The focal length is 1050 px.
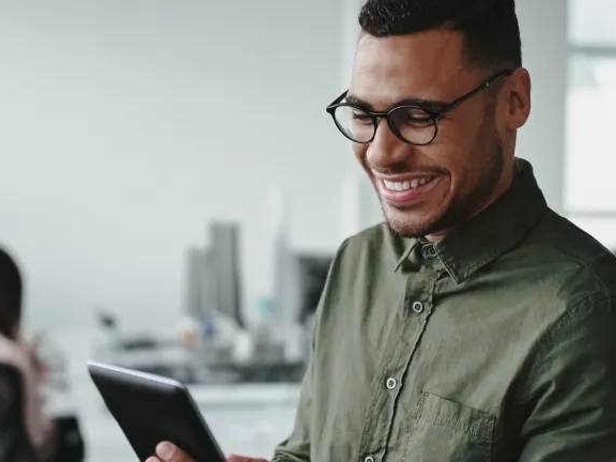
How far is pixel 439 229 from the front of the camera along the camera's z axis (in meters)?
1.25

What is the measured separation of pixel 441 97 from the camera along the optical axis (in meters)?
1.19

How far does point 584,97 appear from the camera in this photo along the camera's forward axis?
7715 mm

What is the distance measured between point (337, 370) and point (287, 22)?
656 centimetres

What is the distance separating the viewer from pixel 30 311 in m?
7.43

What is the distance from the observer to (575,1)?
210 cm

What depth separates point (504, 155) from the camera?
1251 millimetres

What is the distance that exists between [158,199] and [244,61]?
3.86 feet

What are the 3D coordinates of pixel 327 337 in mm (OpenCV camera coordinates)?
(27, 145, 1437)

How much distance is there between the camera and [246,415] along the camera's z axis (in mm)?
3985

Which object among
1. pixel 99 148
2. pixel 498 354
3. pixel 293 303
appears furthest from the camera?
pixel 99 148

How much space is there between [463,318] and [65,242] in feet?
21.0

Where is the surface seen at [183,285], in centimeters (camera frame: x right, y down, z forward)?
(-90, 39, 759)

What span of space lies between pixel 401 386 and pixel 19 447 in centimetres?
245

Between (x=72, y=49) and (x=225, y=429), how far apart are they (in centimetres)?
420

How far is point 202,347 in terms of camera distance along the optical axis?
451cm

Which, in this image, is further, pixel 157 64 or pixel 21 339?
pixel 157 64

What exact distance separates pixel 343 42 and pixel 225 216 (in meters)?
1.53

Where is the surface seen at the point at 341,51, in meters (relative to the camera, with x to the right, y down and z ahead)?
(0.25, -1.32, 7.80)

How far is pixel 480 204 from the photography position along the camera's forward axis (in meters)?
1.28

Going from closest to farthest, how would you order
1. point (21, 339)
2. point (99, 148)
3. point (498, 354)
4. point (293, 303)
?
point (498, 354), point (21, 339), point (293, 303), point (99, 148)

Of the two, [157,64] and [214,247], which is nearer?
[214,247]

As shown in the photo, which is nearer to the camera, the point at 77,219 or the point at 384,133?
the point at 384,133
